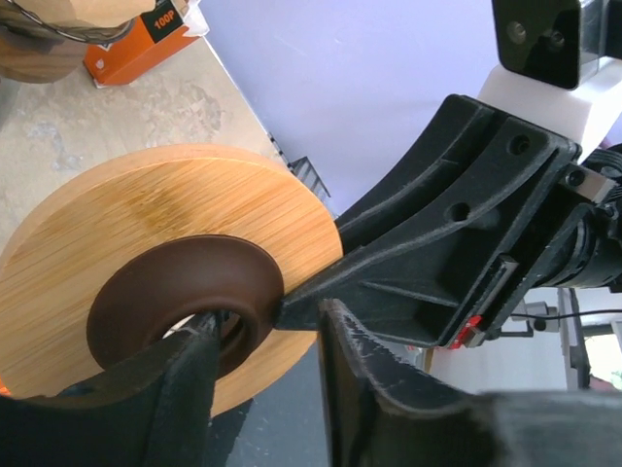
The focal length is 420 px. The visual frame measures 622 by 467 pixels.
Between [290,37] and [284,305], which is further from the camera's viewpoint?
[290,37]

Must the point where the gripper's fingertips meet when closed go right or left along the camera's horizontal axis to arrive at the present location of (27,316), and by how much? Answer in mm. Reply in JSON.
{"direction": "left", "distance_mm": 70}

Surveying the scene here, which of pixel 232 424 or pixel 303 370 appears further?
pixel 303 370

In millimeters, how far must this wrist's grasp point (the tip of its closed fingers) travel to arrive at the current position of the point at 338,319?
33

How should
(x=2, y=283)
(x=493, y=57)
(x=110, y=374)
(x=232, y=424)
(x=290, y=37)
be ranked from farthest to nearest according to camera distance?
(x=290, y=37), (x=493, y=57), (x=232, y=424), (x=2, y=283), (x=110, y=374)

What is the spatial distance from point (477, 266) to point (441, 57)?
1.851 ft

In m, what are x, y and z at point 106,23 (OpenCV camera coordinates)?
(-0.123, -0.126, 0.246)

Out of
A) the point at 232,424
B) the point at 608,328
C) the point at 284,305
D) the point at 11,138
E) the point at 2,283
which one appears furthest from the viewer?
the point at 608,328

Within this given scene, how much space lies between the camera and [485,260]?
0.17m

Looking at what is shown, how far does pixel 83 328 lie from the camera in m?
0.13

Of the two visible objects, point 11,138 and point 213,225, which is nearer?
point 213,225

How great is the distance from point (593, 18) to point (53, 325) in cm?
20.4

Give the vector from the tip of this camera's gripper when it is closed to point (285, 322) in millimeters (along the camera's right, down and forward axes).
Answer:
(2, 8, 12)

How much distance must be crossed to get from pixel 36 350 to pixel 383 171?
0.73 m

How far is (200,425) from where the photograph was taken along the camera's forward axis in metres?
0.10

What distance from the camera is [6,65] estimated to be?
10.24 inches

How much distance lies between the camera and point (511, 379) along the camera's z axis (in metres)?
2.60

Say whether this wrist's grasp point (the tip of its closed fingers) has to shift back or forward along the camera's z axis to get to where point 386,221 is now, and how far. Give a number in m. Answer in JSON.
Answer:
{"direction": "forward", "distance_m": 0.028}

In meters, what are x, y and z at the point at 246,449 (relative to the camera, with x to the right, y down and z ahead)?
(-0.081, 0.268, 0.513)

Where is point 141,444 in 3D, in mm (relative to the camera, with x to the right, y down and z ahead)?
(-26, 33, 63)

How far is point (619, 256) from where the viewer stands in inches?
8.87

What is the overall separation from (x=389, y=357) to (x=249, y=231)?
64mm

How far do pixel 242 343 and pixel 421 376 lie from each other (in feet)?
0.26

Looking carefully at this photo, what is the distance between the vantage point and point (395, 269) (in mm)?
170

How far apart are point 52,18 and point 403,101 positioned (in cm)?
56.7

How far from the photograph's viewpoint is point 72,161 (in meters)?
0.43

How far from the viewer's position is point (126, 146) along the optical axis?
49.2cm
